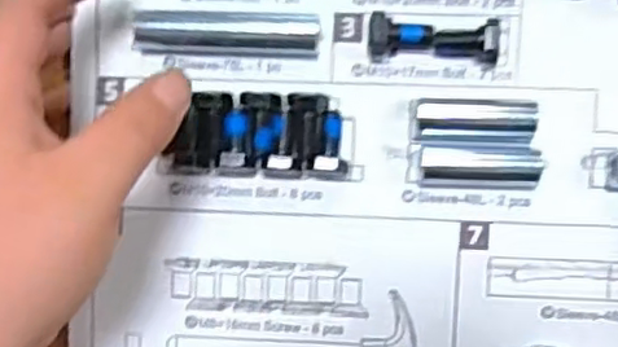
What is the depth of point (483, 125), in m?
0.316
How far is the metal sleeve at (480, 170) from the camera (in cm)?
32.3
